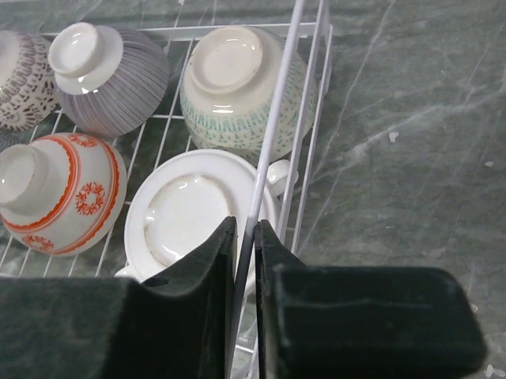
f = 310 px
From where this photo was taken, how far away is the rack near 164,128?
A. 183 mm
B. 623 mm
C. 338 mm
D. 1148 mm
C
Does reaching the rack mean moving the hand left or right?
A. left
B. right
A
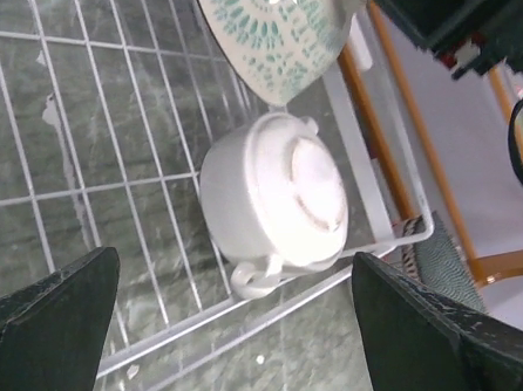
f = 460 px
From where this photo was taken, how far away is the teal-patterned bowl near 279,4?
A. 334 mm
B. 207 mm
B
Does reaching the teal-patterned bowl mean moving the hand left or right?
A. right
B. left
A
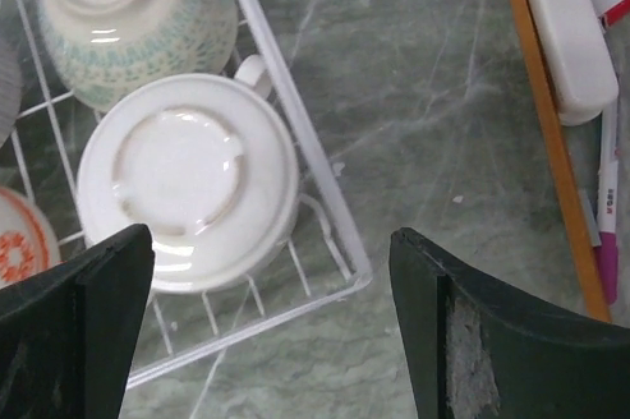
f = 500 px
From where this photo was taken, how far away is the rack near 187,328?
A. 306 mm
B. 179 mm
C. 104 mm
A
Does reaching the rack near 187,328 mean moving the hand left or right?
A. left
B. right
A
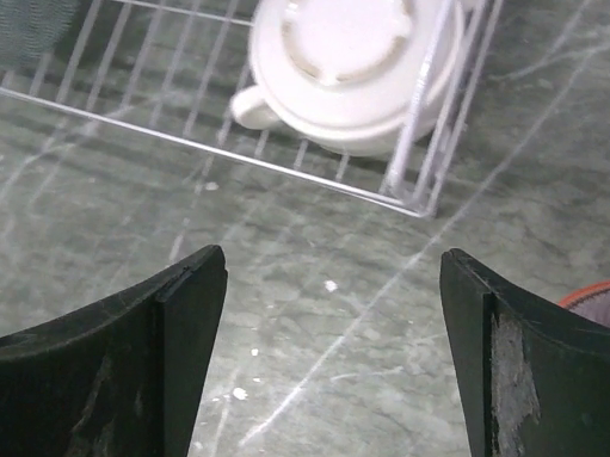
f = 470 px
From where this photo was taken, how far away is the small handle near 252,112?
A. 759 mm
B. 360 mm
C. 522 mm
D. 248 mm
D
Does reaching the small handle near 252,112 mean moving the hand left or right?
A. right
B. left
B
